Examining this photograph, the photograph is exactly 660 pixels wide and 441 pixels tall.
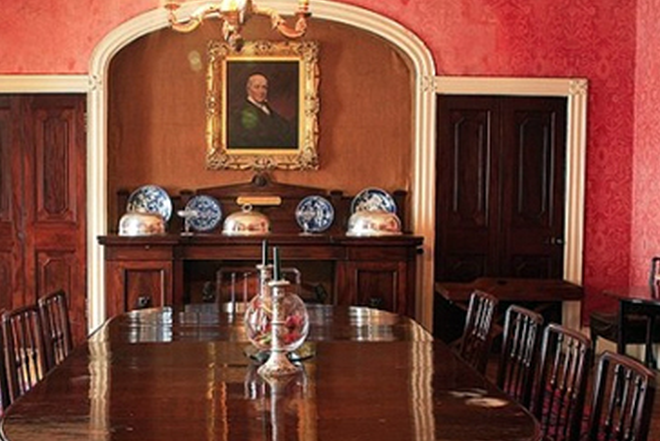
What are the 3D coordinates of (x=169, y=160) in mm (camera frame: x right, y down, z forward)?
(-1376, -512, 7762)

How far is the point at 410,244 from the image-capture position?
23.2 feet

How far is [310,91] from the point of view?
773 cm

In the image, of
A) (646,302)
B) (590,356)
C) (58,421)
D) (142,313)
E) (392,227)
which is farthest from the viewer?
(392,227)

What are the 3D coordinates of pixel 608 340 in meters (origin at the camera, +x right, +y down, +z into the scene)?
(2.08, 0.90, 6.99)

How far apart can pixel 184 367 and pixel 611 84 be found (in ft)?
18.5

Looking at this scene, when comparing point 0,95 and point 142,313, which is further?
point 0,95

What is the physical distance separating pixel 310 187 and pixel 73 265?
2095mm

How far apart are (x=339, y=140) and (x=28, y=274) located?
113 inches

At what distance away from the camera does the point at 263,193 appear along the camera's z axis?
7671 mm

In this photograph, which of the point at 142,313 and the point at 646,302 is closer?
the point at 142,313

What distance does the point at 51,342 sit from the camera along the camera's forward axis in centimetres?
357

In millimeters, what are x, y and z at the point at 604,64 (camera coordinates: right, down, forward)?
(2210, -1256, 7638)

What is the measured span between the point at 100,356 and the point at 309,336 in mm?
922

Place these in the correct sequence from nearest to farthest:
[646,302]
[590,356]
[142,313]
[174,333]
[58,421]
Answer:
[58,421] < [590,356] < [174,333] < [142,313] < [646,302]

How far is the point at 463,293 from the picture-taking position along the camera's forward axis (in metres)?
6.97

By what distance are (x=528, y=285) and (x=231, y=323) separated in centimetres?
373

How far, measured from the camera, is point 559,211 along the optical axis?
7.71 metres

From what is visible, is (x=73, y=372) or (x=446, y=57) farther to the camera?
(x=446, y=57)

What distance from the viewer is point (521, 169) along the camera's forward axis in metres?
7.67

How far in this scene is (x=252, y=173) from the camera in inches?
305

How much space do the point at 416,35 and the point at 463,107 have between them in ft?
2.30

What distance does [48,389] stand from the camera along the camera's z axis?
263cm
